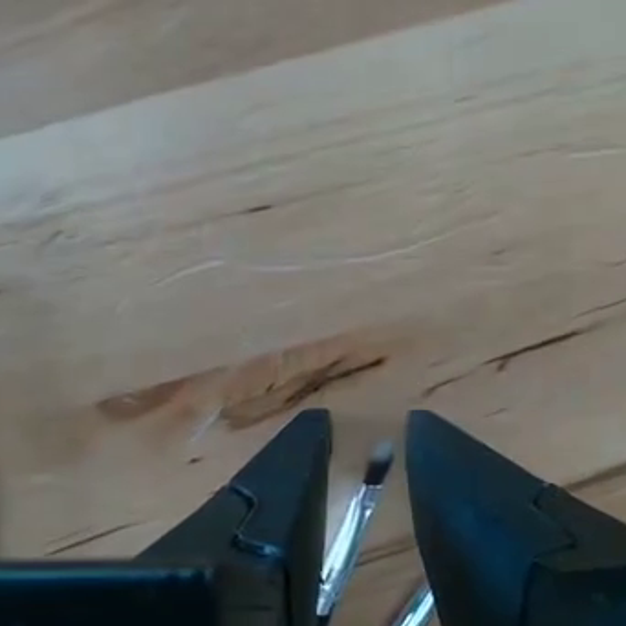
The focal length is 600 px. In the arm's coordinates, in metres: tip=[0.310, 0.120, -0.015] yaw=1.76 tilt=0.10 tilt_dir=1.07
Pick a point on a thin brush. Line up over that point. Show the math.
Thin brush: pixel (348, 522)
Going straight down, the gripper lands at: (376, 433)
Error right in the picture ≈ -0.005 m
Error up in the picture ≈ -0.015 m
Picture right, in the arm's axes = (cos(yaw), sin(yaw)) = (cos(1.76), sin(1.76)) = (-0.188, 0.982)
Picture up, in the arm's axes = (-sin(yaw), cos(yaw)) = (-0.982, -0.188)
Move = error right · picture right + error up · picture up = -0.005 · (-0.188, 0.982) + (-0.015) · (-0.982, -0.188) = (0.016, -0.002) m
Target = tip + move = (0.310, 0.120) + (0.016, -0.002) = (0.326, 0.118) m
Distance to move = √(0.016² + (-0.002)²) = 0.016 m
Lined up before moving (within 0.02 m)? 0.016 < 0.02, so yes
